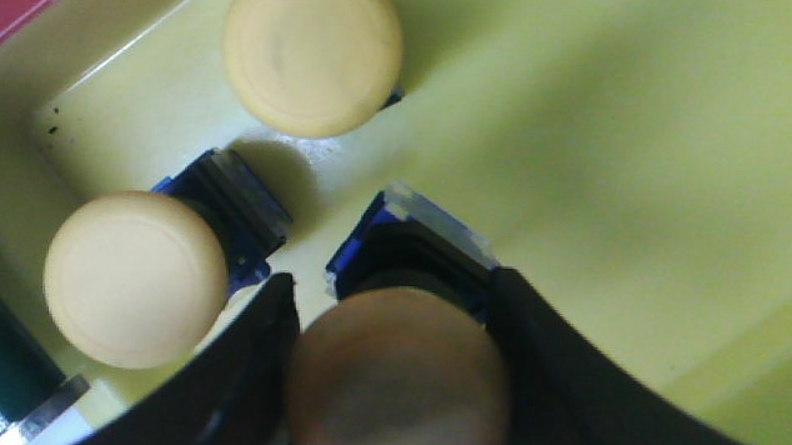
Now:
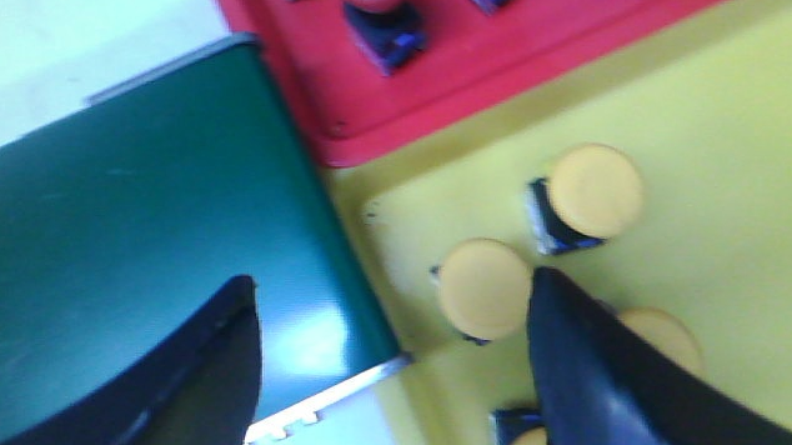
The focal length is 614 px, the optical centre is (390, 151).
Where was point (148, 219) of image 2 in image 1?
out of view
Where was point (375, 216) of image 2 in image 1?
[57, 131]
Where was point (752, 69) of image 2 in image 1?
out of view
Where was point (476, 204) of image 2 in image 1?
[213, 74]
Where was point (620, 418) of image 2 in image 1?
on the gripper
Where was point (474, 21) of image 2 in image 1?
out of view
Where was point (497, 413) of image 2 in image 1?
hidden
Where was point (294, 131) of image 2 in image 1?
out of view
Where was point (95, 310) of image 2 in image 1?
out of view
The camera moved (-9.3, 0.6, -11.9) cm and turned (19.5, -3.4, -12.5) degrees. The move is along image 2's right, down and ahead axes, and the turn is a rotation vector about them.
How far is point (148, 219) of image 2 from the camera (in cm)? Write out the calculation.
Match in image 1: out of view, so can't triangulate
Depth by eye ≈ 25.9 cm
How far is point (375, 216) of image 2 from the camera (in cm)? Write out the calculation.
Match in image 1: (57, 131)
Lens distortion: small
Without the rotation = (57, 131) rotated by (-19.5, 3.4, 12.5) degrees = (84, 272)
Disparity in x = 84 - 375 = -291 px
Pixels from centre = 84 - 390 = -306 px
Depth = (focal length * move right - pixels from centre * move ahead) / disparity = (614 * (-9.3) - (-306) * (-11.9)) / (-291) = (-5710.2 - 3641.4) / (-291) = -9351.6 / (-291) = 32.1 cm
